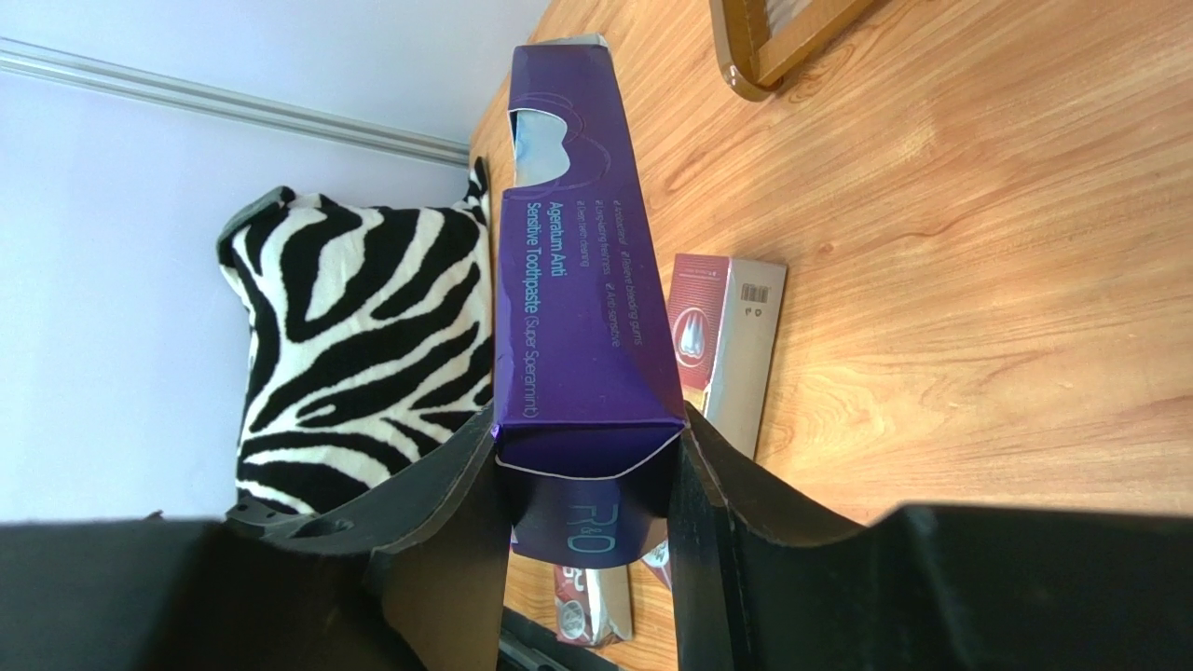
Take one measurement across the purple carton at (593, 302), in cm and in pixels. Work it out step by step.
Actual size ≈ 3.7 cm
Edges: (496, 315), (661, 293)
Apparent size = √((661 - 496)² + (315 - 293)²) = 166 px
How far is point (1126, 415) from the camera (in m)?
0.20
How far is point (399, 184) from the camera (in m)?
0.99
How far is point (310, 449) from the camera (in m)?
0.70
